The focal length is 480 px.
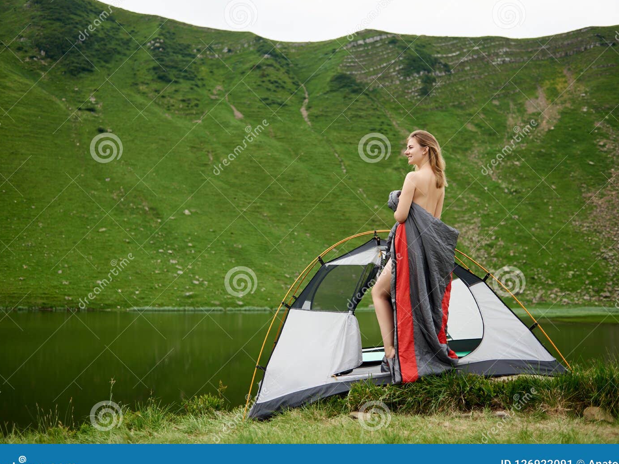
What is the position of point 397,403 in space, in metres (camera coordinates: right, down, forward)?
(1.27, 2.50, 7.00)

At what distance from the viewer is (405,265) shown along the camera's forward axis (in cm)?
719

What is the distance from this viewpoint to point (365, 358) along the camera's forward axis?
35.3 feet

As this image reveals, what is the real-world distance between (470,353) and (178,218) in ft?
185

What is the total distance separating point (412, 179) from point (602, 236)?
229 feet

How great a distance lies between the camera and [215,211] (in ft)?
212

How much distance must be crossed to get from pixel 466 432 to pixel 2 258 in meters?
53.0

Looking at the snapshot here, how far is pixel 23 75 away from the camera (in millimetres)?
76942

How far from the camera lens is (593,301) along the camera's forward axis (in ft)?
179

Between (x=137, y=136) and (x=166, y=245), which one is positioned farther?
(x=137, y=136)

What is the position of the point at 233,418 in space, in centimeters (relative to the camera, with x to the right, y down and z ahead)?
(-131, 321, 828)

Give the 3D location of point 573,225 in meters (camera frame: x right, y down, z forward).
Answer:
(36.91, -0.95, 67.24)

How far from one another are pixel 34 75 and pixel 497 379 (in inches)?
3573

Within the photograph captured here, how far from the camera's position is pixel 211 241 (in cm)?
5932

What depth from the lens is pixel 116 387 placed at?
41.2 ft

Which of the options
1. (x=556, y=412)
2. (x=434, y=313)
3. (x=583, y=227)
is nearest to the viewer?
(x=556, y=412)

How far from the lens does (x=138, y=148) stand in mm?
70254

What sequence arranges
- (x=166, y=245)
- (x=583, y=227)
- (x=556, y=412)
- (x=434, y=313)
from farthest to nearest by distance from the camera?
1. (x=583, y=227)
2. (x=166, y=245)
3. (x=434, y=313)
4. (x=556, y=412)

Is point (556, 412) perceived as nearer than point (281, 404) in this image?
Yes

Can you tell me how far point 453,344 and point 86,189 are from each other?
59802 mm

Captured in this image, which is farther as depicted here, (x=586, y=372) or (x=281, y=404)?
(x=281, y=404)

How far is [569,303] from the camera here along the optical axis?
177 ft

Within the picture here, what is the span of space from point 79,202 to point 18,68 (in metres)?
35.4
